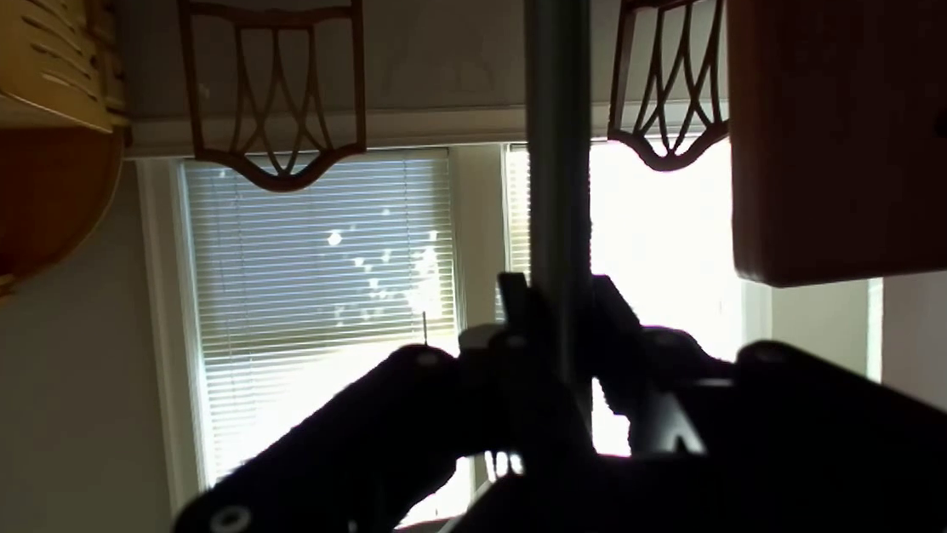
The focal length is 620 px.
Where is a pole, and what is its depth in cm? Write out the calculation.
Pixel: (556, 157)
Edges: (530, 171), (588, 171)
Size in pixels = 588 − 530 = 58 px
Real size ≈ 1.4 cm
Depth = focal length × real size / size in pixels = 620 × 1.4 / 58 = 15.0 cm
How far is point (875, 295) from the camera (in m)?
1.390
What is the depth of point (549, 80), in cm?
14.5
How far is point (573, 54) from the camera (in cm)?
14.4
